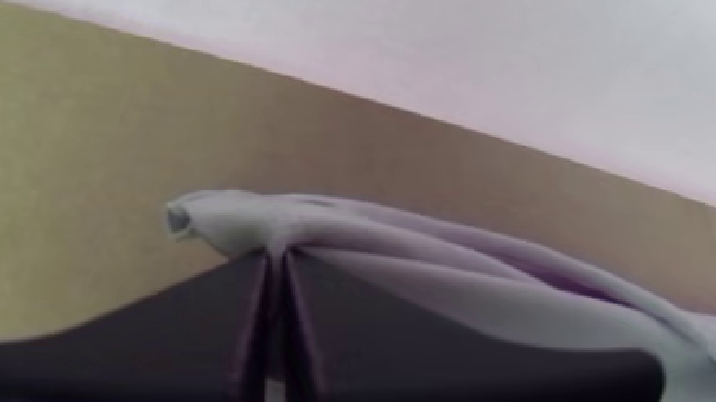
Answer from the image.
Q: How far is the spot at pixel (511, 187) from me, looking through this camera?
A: Looks like 251mm.
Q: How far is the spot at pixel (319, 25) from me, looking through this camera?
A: Looks like 229mm.
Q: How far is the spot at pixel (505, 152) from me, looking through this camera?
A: Looks like 260mm.
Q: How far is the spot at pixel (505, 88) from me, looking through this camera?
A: Looks like 273mm.
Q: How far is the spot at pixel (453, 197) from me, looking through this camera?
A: Looks like 232mm.
